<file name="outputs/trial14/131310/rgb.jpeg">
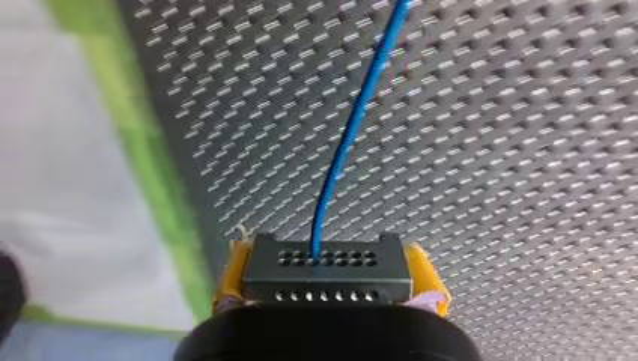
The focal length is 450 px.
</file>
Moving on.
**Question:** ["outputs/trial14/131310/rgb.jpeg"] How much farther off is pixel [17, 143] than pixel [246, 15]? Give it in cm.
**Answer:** 13.0

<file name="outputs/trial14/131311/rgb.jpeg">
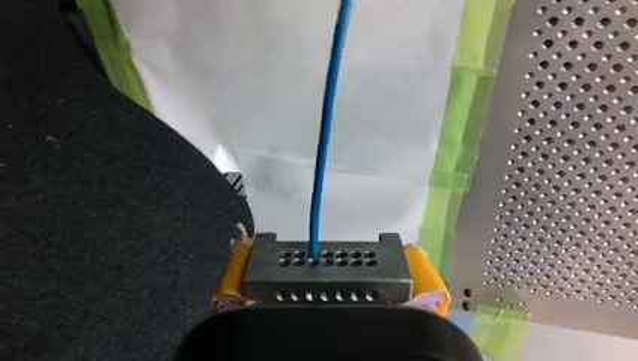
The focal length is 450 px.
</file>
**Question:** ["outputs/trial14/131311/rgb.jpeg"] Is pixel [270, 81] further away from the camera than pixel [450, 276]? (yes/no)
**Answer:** no

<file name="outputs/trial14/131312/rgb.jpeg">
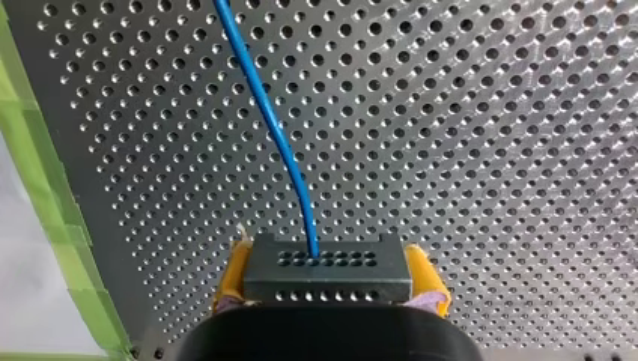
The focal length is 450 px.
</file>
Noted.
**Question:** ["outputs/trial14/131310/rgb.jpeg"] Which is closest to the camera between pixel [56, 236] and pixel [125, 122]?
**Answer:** pixel [125, 122]

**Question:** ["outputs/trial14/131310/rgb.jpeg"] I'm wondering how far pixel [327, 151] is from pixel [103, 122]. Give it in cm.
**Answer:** 19.1

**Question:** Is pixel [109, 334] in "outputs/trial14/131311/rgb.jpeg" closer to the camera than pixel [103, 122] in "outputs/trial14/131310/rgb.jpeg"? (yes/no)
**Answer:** no

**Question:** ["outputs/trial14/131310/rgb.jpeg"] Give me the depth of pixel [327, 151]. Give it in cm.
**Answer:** 36.3

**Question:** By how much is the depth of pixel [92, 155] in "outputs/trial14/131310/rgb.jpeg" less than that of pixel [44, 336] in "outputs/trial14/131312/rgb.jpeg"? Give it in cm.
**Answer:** 12.7

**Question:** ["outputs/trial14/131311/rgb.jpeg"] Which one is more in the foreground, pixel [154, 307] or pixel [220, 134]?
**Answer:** pixel [154, 307]

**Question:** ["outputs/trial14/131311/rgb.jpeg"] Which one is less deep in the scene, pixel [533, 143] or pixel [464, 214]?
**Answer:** pixel [533, 143]

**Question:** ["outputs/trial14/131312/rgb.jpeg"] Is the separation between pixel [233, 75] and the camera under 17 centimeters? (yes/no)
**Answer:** no

